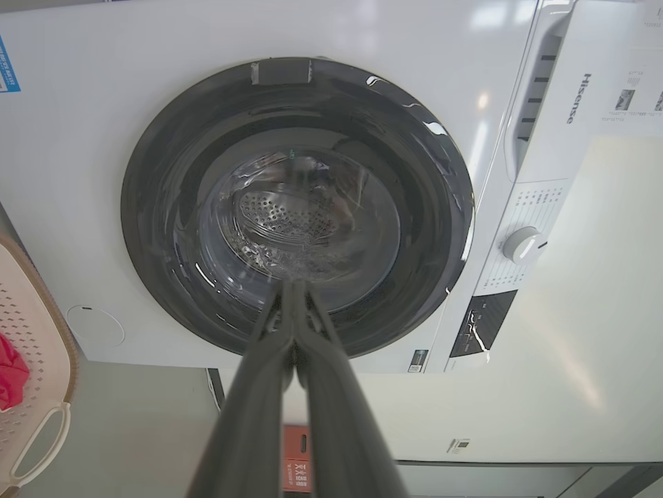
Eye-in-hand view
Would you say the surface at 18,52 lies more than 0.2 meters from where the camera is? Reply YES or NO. YES
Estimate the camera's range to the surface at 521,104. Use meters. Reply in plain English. From where the picture was taken, the surface at 521,104 is about 0.51 meters away.
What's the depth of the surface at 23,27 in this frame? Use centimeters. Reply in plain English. In this image, the depth of the surface at 23,27 is roughly 40 centimeters.
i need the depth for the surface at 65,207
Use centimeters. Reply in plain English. The camera is separated from the surface at 65,207 by 52 centimeters.
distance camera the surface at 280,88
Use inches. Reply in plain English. The surface at 280,88 is at a depth of 17 inches.
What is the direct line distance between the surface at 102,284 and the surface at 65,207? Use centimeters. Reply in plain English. The estimated distance from the surface at 65,207 to the surface at 102,284 is 16 centimeters.
